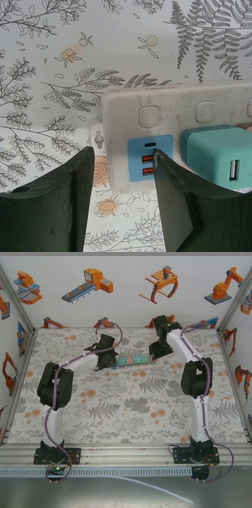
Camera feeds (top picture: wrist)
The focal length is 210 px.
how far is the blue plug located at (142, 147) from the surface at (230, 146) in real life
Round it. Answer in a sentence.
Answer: The distance from the surface at (230, 146) to the blue plug located at (142, 147) is 6 centimetres.
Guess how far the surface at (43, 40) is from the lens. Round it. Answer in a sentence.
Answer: The distance between the lens and the surface at (43, 40) is 15 centimetres.
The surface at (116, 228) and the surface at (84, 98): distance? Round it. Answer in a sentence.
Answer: The Euclidean distance from the surface at (116, 228) to the surface at (84, 98) measures 13 centimetres.
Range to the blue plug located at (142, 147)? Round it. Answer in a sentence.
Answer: The camera is separated from the blue plug located at (142, 147) by 15 centimetres.
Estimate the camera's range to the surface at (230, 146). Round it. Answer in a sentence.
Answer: Judging by eye, the surface at (230, 146) is 11 centimetres from the camera.
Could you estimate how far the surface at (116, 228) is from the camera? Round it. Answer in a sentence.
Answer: Judging by eye, the surface at (116, 228) is 20 centimetres from the camera.
